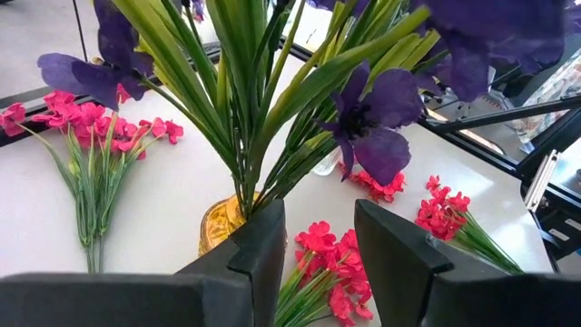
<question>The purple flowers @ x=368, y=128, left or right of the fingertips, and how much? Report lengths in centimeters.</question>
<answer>1.2 to the right</answer>
